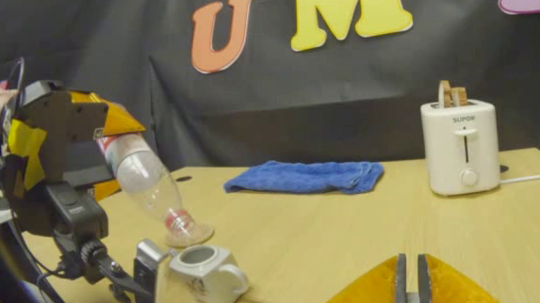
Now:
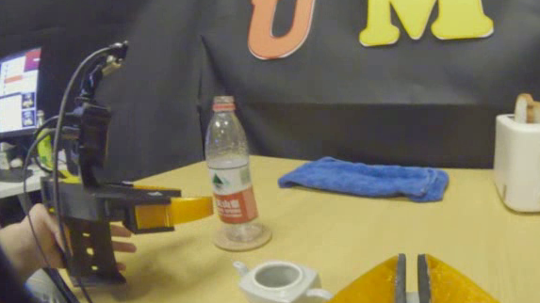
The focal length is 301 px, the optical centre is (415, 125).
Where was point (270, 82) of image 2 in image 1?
[214, 94]
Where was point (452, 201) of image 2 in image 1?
[383, 191]
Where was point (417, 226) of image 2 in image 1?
[348, 218]
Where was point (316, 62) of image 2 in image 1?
[253, 71]
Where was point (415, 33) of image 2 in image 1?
[340, 34]
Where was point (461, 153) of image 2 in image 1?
[396, 146]
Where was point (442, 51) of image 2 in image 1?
[367, 48]
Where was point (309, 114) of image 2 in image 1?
[251, 121]
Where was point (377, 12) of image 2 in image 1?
[305, 17]
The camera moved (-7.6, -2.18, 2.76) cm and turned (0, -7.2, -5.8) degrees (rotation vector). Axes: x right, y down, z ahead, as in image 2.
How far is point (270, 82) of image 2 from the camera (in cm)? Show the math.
Match in image 1: (214, 94)
Lens distortion: too large to triangulate
Depth by eye ~ 90.0 cm
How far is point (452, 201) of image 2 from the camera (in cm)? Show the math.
Match in image 1: (383, 191)
Lens distortion: too large to triangulate
Depth by eye ~ 55.2 cm
